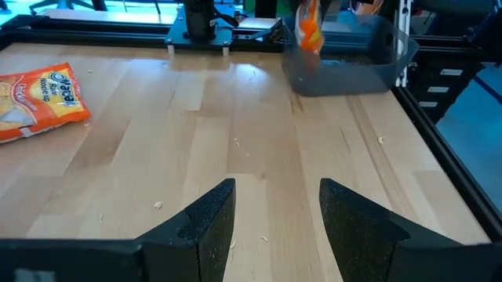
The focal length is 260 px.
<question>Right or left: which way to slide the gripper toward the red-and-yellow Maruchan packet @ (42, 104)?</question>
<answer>Pretty sure it's left.</answer>
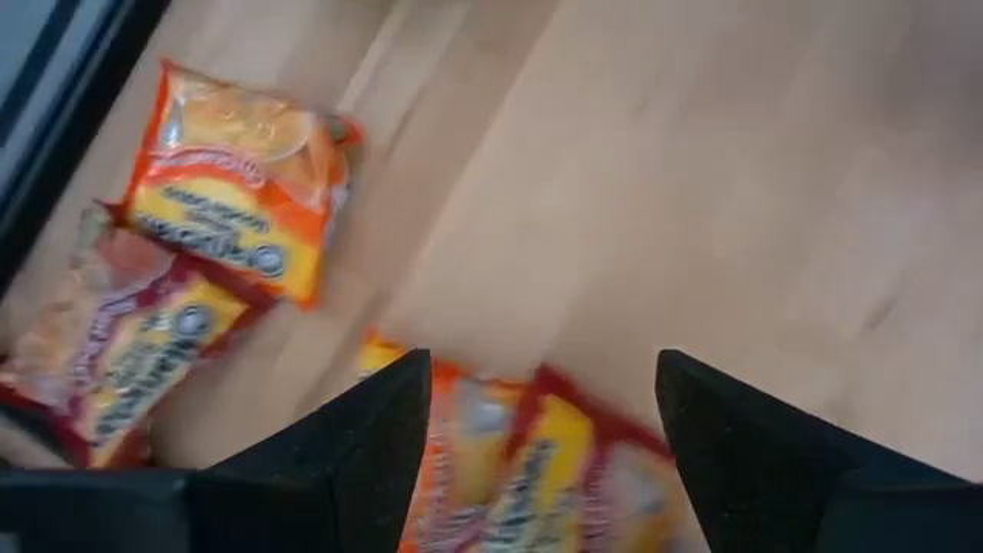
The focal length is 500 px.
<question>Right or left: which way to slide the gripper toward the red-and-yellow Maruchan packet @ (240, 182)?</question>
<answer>Pretty sure it's left.</answer>
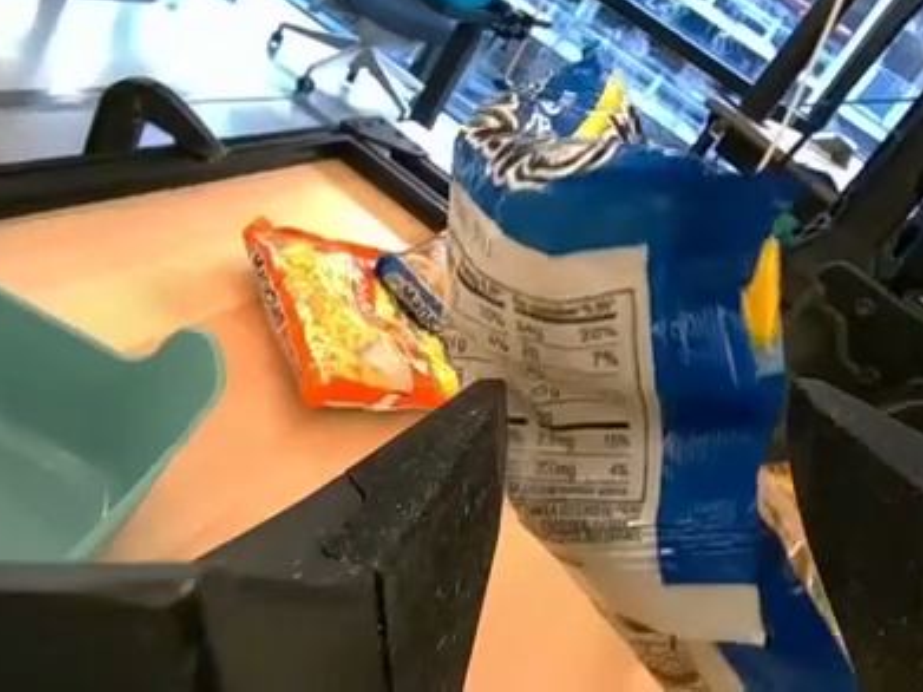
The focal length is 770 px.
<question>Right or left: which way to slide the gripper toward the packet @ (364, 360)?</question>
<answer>Pretty sure it's left.</answer>
